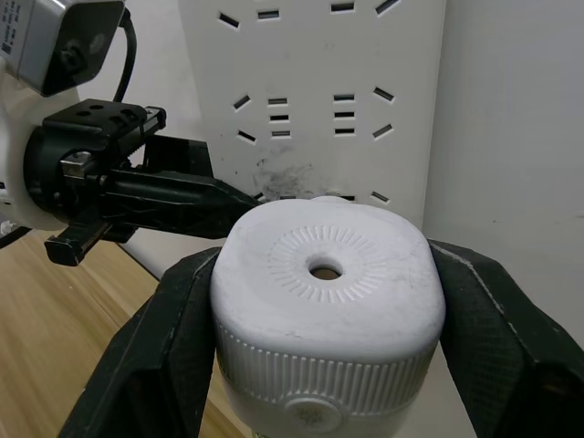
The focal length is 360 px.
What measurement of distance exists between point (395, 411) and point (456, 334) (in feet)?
0.072

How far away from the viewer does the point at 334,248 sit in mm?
94

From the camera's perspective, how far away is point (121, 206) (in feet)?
0.490

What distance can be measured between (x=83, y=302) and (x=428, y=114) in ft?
1.527

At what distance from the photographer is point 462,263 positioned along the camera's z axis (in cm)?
7.9

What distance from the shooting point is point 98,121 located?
152 millimetres

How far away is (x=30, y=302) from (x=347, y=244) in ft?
1.637

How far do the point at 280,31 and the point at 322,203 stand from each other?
0.194ft

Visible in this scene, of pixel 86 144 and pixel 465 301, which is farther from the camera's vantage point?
pixel 86 144

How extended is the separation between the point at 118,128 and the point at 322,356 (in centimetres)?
13.5

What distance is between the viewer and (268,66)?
0.404 feet

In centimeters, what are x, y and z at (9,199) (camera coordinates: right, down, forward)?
(-11.7, -0.8, 14.5)

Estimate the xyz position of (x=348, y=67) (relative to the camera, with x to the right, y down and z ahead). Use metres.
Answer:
(0.019, -0.051, 0.119)

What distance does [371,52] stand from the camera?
115 millimetres

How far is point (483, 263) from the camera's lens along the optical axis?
0.077 m

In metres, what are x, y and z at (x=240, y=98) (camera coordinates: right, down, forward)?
(-0.019, -0.044, 0.130)

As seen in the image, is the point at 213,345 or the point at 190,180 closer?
the point at 213,345

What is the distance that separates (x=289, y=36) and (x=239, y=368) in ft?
0.332

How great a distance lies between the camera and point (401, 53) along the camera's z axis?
0.375 feet

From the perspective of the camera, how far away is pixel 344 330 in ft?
0.231
